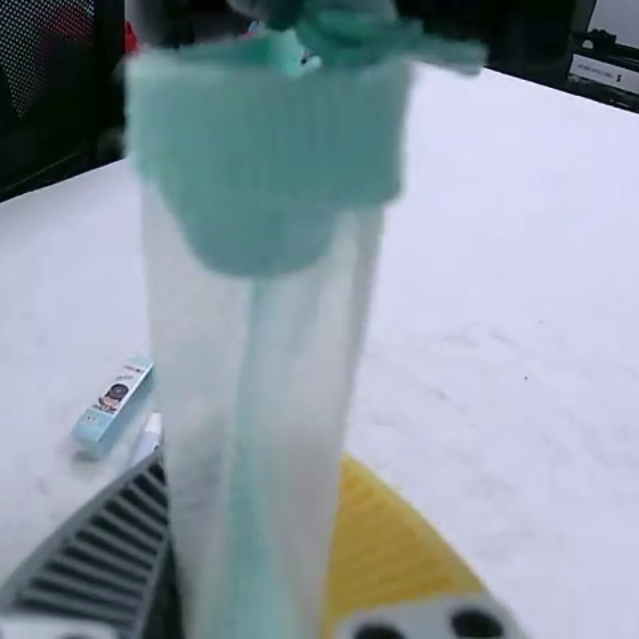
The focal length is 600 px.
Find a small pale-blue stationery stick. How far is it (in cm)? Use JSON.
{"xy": [116, 406], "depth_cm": 28.9}
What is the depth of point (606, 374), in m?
0.323
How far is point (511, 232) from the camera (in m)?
0.416
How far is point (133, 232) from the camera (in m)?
0.428
